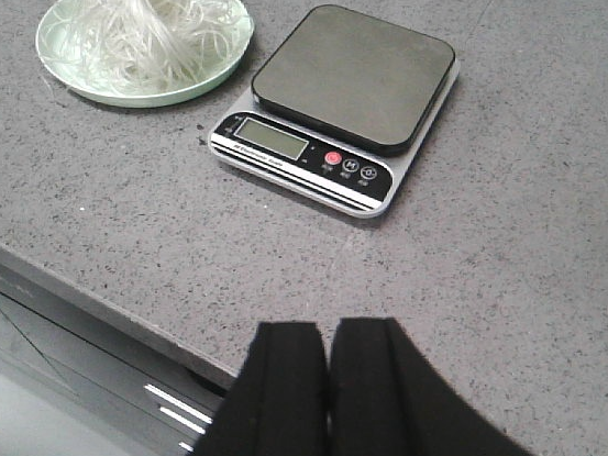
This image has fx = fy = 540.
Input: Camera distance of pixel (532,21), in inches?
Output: Around 21.7 in.
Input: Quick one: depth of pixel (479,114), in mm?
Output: Around 467 mm.
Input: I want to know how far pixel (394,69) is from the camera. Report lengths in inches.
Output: Around 17.3 in.
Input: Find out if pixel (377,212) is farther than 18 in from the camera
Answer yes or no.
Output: No.
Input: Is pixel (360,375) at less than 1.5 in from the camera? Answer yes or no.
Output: No.
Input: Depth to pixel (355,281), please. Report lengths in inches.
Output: Around 14.4 in.
